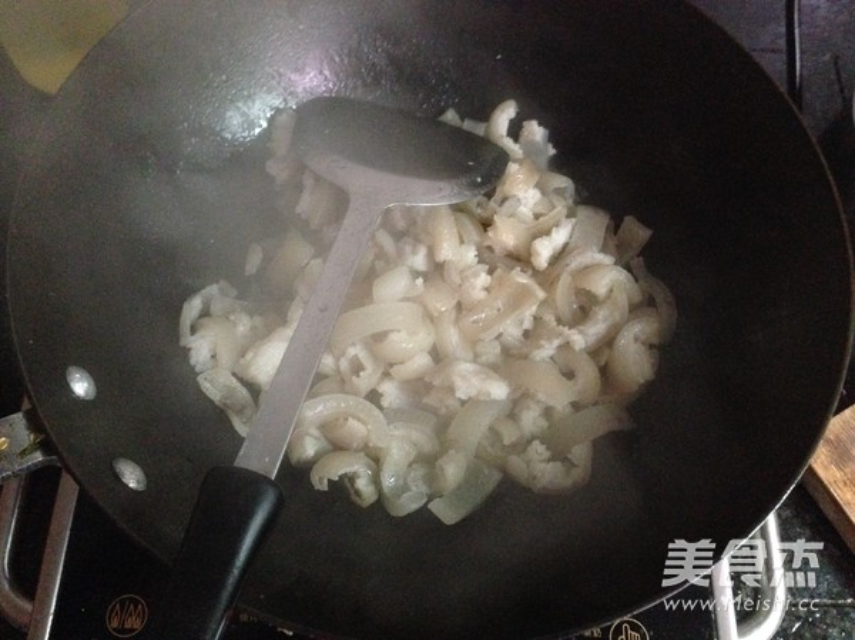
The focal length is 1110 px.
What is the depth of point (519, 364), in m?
0.466
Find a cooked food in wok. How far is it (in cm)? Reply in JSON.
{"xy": [445, 335], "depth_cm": 47.3}
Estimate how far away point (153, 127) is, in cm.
47.8
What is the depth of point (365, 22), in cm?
50.8
